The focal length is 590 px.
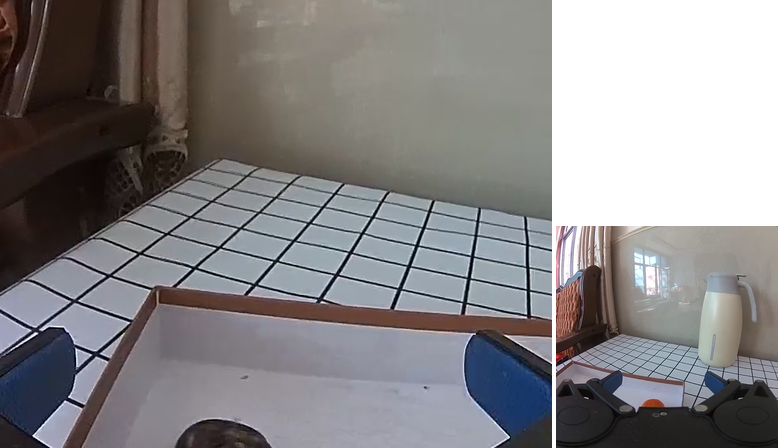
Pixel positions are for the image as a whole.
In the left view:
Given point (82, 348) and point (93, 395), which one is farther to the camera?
point (82, 348)

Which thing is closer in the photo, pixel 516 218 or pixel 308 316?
pixel 308 316

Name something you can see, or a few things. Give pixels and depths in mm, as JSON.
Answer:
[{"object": "shallow cardboard box", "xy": [432, 326], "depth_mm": 298}]

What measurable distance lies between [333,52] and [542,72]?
21.9cm

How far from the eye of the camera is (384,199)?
1.892 ft

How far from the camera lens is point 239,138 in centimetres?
67.9

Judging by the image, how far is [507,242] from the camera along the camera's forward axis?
49.6 cm

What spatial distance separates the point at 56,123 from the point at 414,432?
39.1cm

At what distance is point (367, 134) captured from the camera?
0.623m

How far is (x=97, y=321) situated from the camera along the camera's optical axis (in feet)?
1.156

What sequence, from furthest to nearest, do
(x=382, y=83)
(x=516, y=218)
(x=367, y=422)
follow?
(x=382, y=83) → (x=516, y=218) → (x=367, y=422)

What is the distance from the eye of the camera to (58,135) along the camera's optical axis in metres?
0.479

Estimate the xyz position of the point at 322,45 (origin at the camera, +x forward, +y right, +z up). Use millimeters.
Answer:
(608, 50, 188)

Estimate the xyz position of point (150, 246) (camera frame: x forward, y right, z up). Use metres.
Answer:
(0.454, -0.097, -0.018)

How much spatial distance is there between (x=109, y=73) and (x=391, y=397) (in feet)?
1.617

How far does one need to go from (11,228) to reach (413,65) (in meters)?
0.425

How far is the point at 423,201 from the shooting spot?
0.576 meters

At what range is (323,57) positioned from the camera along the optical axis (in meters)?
0.613
